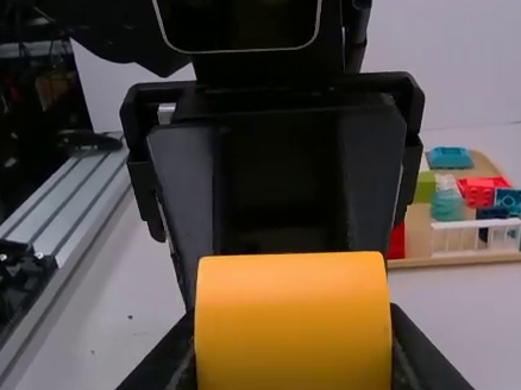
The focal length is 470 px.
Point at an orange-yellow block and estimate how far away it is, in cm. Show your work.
Pixel: (293, 326)
Edges: (194, 346), (393, 346)
Apparent span = 393 - 194 = 199 px
Physical span ≈ 3.3 cm
Depth = focal length * physical span / apparent span = 470 * 3.3 / 199 = 7.8 cm
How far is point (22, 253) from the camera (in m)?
0.48
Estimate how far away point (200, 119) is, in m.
0.14
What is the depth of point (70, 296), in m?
0.50
